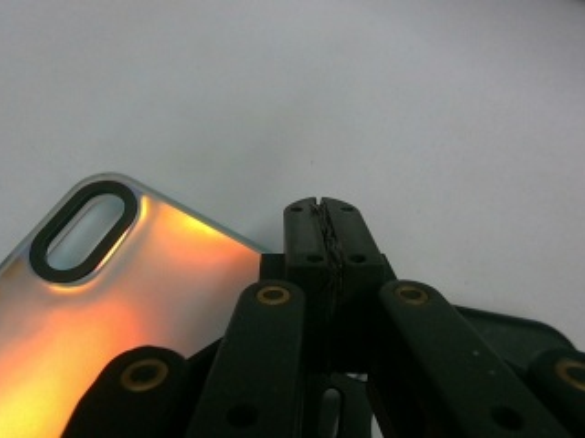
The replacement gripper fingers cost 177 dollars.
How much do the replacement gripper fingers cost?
177 dollars
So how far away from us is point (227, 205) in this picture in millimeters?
124 millimetres.
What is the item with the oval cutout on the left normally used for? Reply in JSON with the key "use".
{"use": "protecting a phone"}
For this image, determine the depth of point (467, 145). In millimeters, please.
142 millimetres.
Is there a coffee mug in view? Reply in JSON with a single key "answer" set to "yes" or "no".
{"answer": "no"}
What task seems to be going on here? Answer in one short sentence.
A gripper seems to be reaching over a surface near a phone case, perhaps to pick it up.
